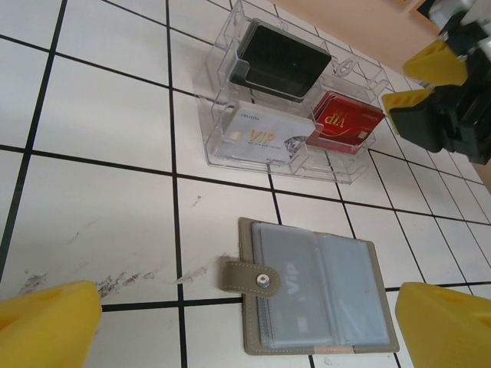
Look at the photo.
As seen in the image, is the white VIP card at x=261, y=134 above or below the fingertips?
above
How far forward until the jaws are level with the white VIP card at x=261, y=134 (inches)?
approximately 6.8 inches
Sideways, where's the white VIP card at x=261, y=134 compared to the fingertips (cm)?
1.2 centimeters right
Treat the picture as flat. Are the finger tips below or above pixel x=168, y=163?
below
